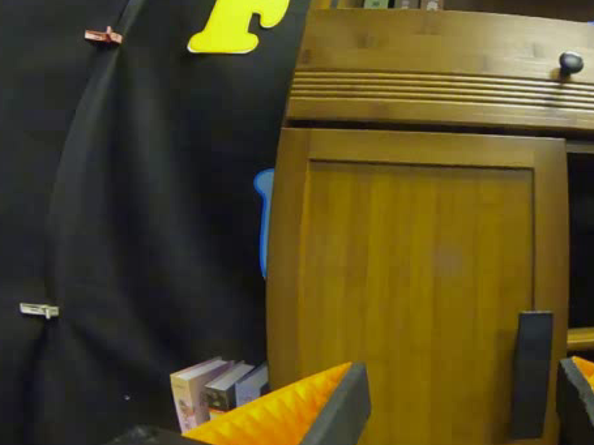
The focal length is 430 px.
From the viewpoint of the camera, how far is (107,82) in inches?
37.65

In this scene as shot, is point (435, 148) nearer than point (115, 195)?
Yes

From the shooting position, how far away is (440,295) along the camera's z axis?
1.180 ft

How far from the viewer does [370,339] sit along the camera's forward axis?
1.231ft

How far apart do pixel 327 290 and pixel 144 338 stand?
0.688m

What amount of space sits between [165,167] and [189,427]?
606 mm

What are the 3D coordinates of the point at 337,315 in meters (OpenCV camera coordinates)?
(0.033, 0.098, 0.385)

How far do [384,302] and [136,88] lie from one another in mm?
875

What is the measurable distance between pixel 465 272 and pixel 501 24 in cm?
30.4

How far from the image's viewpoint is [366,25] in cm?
40.8

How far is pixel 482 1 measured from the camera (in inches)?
28.11

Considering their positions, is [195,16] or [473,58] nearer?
[473,58]

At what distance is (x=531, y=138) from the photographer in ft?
1.109

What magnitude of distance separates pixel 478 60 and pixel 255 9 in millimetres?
773

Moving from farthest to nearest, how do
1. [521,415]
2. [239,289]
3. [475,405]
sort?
[239,289], [475,405], [521,415]

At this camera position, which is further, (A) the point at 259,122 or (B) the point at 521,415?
(A) the point at 259,122

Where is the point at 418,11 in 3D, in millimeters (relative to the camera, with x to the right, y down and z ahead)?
(118, -265, 393)

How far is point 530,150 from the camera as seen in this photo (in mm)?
338

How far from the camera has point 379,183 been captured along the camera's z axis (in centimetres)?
38.3

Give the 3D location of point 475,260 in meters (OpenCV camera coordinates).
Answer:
(0.159, 0.042, 0.352)

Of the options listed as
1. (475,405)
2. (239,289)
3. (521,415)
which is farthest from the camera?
(239,289)

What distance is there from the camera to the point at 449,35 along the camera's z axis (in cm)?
37.7

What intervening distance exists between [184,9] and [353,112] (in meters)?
0.851
